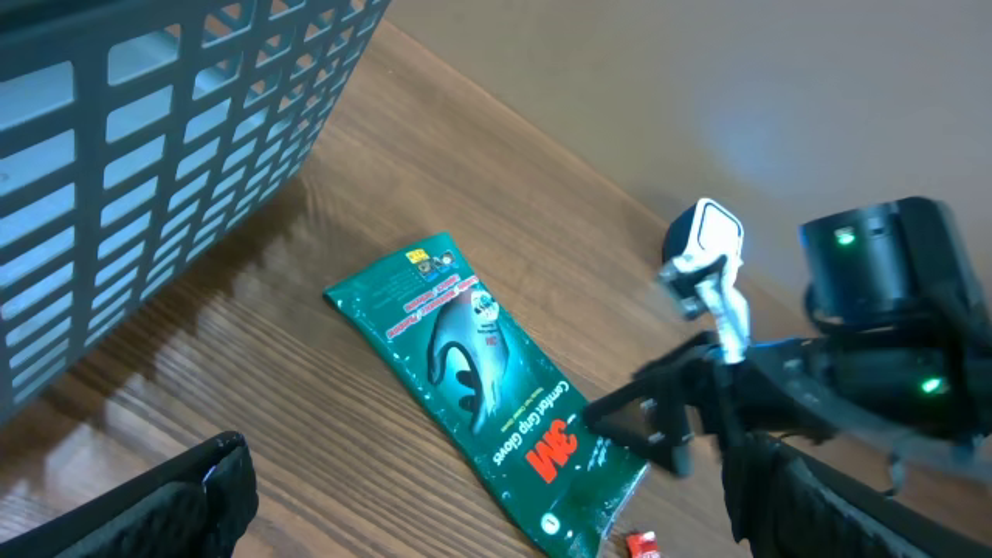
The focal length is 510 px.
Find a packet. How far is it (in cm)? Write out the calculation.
Location: (476, 372)
Edge pixels: (379, 260), (610, 528)
Span in pixels = √((610 - 379)² + (528 - 260)²) = 354 px
Actual span ≈ 29.3 cm
Distance = focal length × actual span / span in pixels = 510 × 29.3 / 354 = 42.2 cm
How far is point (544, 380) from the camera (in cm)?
45.3
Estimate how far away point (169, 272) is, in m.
0.32
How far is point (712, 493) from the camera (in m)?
0.51
